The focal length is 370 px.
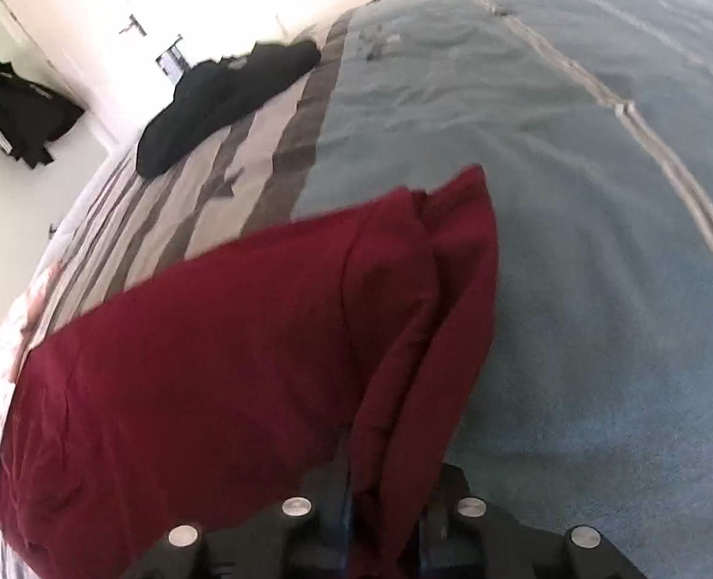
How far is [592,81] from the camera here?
0.22m

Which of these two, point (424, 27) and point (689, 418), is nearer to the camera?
point (689, 418)

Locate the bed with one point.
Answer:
[623,222]

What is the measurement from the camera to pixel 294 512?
71 millimetres

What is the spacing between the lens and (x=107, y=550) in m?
0.13

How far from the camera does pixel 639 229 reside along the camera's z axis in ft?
0.45

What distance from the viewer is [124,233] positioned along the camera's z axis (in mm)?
415

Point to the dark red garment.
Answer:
(238,343)

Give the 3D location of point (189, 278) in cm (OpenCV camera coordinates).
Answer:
(-9.9, -0.9, 20.6)

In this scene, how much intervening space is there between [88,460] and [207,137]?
427mm

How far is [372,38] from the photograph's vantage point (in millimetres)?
470

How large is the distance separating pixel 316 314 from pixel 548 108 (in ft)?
0.71

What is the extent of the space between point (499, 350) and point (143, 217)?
43.7 cm

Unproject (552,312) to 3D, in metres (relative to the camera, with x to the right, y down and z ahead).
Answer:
(0.078, 0.008, 0.134)

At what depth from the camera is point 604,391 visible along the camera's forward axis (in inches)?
4.25

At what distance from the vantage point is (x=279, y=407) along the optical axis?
0.466 ft

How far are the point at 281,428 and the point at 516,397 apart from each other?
0.299 feet

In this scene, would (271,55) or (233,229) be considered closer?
(233,229)
